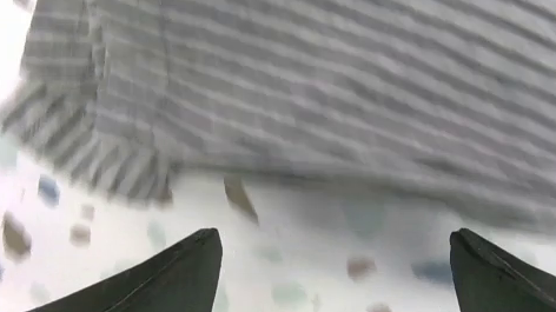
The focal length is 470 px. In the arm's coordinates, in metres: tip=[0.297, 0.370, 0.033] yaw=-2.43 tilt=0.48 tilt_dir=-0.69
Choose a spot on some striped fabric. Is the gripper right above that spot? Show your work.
Striped fabric: pixel (483, 51)
Spot straight below the gripper: (337, 213)
Gap right in the picture: about 0.044 m
Gap up in the picture: about 0.057 m
Picture right, in the arm's axes = (cos(yaw), sin(yaw)) = (cos(-2.43), sin(-2.43)) = (-0.757, -0.653)
Picture up, in the arm's axes = (-sin(yaw), cos(yaw)) = (0.653, -0.757)
Move = gap right * picture right + gap up * picture up = 0.044 * (-0.757, -0.653) + 0.057 * (0.653, -0.757) = (0.004, -0.072) m
Goal = tip + move = (0.297, 0.370) + (0.004, -0.072) = (0.301, 0.298) m
Distance to move = sqrt(0.004^2 + (-0.072)^2) = 0.072 m
Lined up (within 0.02 m)? 0.072 >= 0.02, so no
